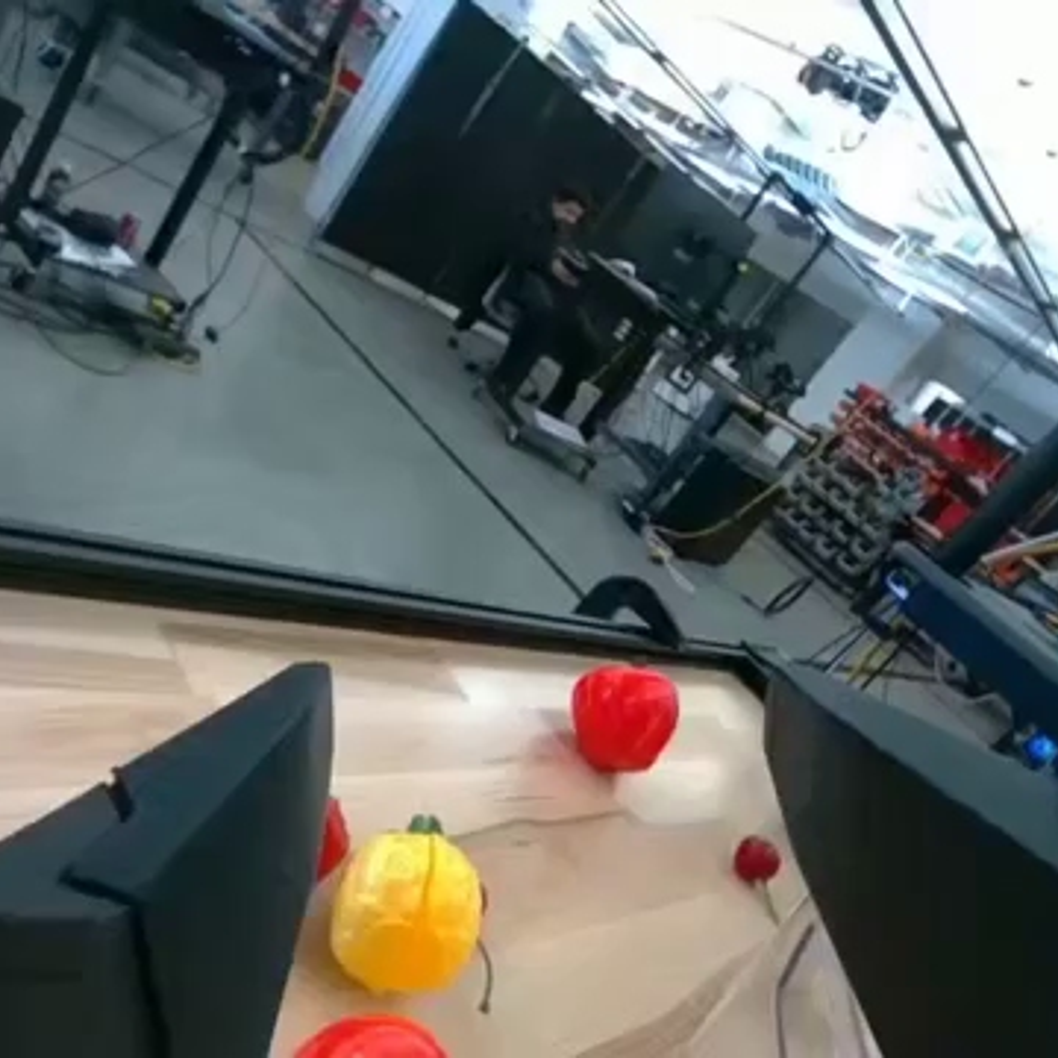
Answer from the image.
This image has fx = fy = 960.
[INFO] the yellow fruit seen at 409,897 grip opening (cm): 4.5
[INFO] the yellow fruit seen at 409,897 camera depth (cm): 28.1
